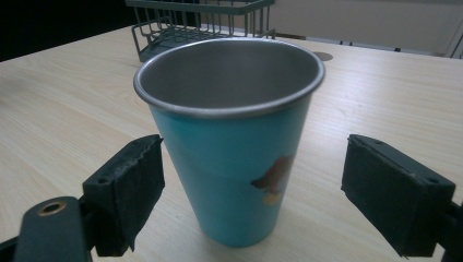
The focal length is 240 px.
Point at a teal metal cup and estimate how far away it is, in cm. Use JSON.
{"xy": [232, 135], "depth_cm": 8.8}
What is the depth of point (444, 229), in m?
0.064
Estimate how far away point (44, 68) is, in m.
0.444
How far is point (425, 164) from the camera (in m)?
0.209
